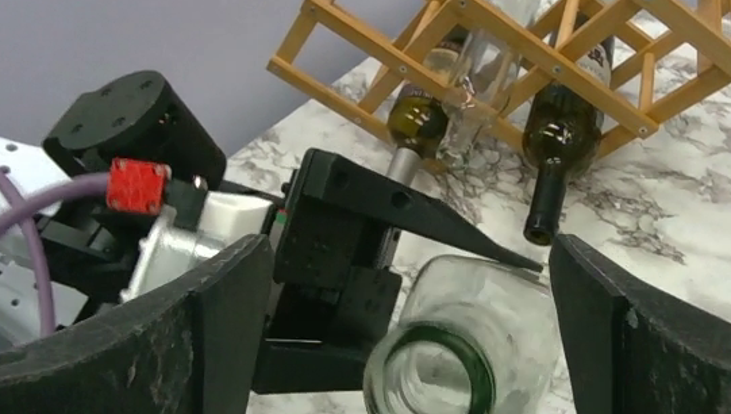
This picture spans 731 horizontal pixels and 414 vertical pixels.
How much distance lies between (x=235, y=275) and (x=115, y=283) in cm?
25.8

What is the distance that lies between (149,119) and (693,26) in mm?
399

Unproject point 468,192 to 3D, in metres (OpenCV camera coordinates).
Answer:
(0.117, -0.016, 0.655)

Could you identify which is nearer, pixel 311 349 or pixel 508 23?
pixel 311 349

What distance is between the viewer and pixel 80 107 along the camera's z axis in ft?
1.02

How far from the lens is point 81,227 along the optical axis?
1.158 ft

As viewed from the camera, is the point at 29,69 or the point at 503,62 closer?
the point at 503,62

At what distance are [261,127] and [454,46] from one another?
394 mm

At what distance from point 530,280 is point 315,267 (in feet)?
0.33

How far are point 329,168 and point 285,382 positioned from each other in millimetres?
94

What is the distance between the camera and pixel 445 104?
0.56 metres

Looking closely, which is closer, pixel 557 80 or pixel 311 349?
pixel 311 349

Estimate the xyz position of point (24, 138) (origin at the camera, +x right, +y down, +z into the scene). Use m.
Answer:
(-0.384, -0.079, 0.708)

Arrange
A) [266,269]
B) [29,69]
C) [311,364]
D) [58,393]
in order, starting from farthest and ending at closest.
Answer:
[29,69]
[311,364]
[266,269]
[58,393]

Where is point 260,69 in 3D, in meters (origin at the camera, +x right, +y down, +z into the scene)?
(-0.146, -0.195, 0.841)

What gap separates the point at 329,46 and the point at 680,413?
0.86 meters

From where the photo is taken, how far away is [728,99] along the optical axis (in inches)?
24.47

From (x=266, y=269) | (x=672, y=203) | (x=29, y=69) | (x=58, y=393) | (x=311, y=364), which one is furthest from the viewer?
(x=29, y=69)

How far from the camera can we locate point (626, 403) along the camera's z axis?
0.09 metres

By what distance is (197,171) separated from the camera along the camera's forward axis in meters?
0.31

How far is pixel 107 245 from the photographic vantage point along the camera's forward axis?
351mm

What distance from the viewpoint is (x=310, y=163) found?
26.5 centimetres

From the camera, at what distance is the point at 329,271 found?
28.3 centimetres
